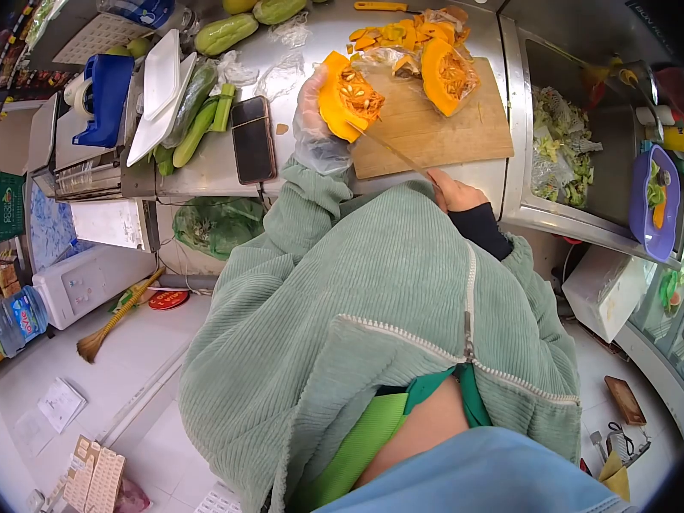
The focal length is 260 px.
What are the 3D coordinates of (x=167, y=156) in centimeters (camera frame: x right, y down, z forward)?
(-35.4, -20.6, 42.2)

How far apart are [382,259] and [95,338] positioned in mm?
1644

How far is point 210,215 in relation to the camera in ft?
4.048

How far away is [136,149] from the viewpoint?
366mm

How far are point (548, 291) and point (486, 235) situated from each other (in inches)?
5.51

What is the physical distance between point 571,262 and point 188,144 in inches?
64.99

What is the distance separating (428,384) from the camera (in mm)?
153

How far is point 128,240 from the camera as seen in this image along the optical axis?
0.495m

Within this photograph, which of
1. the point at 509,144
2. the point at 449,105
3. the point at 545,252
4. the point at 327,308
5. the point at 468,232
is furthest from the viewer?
the point at 545,252

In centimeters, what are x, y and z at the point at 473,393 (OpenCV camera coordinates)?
(10.0, 10.1, 15.9)

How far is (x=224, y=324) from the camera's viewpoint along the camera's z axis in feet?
0.708

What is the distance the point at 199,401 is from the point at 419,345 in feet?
0.505

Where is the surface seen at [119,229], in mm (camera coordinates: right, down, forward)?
(-561, -70, 485)

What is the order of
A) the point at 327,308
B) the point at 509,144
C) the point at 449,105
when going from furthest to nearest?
the point at 509,144 → the point at 449,105 → the point at 327,308

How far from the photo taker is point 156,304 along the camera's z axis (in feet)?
4.629

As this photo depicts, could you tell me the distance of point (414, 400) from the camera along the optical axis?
14.4 centimetres

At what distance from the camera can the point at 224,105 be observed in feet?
1.315

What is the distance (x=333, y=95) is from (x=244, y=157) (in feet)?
1.416

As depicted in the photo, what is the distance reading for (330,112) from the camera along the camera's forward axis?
0.916 ft

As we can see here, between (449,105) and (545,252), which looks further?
(545,252)

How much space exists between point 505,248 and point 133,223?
29.09 inches

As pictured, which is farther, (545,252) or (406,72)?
(545,252)
